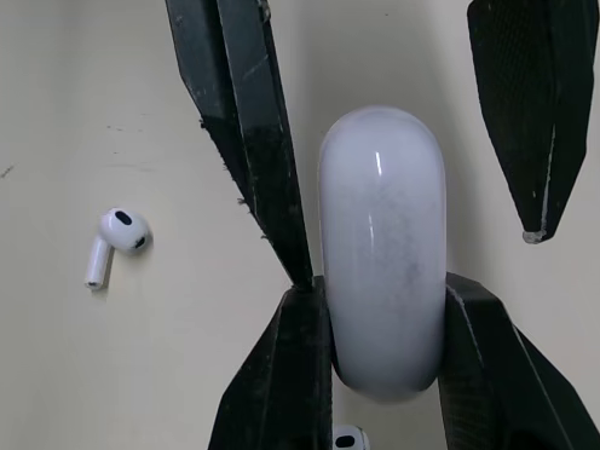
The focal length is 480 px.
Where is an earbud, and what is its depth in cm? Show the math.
Location: (125, 232)
Opposite edges: (87, 268), (139, 216)
Apparent size = sqrt((139 - 87)^2 + (268 - 216)^2) = 74 px
Physical size: about 2.6 cm
Distance = focal length * physical size / apparent size = 480 * 2.6 / 74 = 16.9 cm
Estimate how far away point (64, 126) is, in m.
0.187
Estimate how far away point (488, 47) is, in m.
0.100
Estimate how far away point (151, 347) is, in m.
0.167
